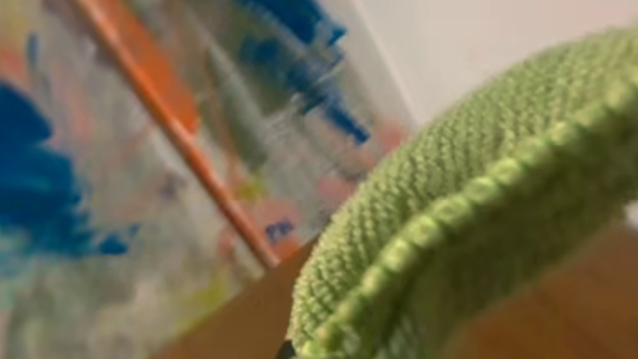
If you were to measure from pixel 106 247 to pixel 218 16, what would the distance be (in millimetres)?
503

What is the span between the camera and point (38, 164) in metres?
1.018

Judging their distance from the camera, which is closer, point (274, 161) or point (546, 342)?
point (546, 342)

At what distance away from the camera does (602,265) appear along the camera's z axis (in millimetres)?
600

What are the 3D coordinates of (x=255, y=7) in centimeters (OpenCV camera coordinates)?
(-11.9, -32.3, 104.0)

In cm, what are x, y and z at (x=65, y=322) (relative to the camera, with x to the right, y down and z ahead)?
(-51.6, 29.1, 112.3)

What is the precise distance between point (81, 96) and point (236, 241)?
1.377ft

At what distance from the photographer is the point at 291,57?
42.81 inches

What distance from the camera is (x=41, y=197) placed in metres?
1.037

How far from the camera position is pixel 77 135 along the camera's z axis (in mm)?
1023

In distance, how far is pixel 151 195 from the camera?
1.096 meters

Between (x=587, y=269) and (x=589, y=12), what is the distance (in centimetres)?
27.2

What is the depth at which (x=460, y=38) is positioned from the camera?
79.9cm

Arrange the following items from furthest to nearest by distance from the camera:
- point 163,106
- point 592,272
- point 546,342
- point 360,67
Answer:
point 360,67 → point 163,106 → point 592,272 → point 546,342

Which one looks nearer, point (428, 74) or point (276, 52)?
point (428, 74)

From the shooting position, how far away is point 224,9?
1025mm

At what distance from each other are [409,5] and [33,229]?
0.802 metres

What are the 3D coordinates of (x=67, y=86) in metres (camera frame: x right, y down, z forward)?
(-0.452, -0.168, 0.990)

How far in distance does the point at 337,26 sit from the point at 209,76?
270 millimetres

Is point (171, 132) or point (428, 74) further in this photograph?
point (171, 132)

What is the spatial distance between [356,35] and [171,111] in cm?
39.4

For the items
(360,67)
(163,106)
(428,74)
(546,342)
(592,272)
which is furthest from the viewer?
(360,67)

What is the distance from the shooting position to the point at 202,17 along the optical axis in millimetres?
1019
